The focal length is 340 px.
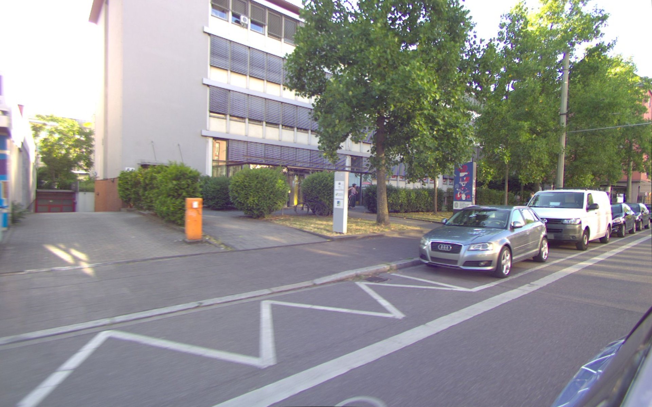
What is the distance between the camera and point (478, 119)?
21.3 m

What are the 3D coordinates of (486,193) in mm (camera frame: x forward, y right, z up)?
(23721, 11602, 428)

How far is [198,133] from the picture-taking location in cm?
2232

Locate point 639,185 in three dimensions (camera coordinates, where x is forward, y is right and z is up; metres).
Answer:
(42.90, 40.41, 1.69)

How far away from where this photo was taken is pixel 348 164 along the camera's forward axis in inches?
1224

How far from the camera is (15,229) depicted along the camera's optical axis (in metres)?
9.73

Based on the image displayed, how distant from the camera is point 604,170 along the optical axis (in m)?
31.5

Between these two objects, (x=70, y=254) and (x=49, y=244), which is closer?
(x=70, y=254)

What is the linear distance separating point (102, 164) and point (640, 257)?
3041cm

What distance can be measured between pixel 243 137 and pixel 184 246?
54.8 feet

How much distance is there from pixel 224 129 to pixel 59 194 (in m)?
24.2

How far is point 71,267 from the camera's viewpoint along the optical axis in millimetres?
6258

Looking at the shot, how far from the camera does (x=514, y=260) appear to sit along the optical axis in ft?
23.2

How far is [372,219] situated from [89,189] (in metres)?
30.7

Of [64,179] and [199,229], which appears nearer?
[199,229]

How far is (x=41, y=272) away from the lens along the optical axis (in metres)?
5.97

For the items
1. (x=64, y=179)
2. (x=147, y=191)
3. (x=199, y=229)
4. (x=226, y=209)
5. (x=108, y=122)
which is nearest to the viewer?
(x=199, y=229)

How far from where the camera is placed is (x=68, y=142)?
41.0m

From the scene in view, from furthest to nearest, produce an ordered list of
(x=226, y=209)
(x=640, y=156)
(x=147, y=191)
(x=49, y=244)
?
(x=640, y=156) → (x=226, y=209) → (x=147, y=191) → (x=49, y=244)

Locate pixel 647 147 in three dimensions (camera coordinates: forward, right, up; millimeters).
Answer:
(34472, 33352, 5167)

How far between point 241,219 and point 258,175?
1.89 m

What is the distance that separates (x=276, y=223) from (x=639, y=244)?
1268 centimetres

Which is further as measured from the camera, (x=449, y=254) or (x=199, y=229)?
(x=199, y=229)
